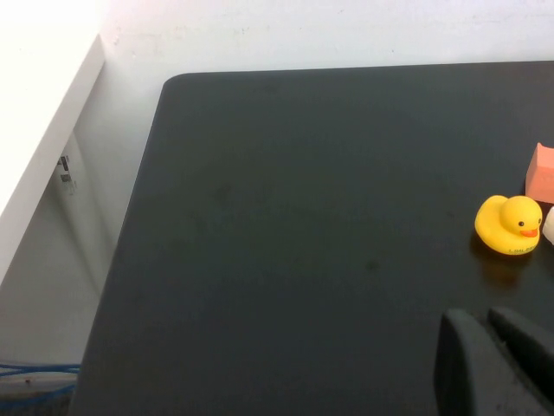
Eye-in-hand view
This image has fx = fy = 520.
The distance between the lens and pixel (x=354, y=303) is 15.6 inches.
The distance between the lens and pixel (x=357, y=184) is 20.0 inches.
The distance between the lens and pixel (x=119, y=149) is 30.3 inches.
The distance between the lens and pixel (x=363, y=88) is 25.7 inches.
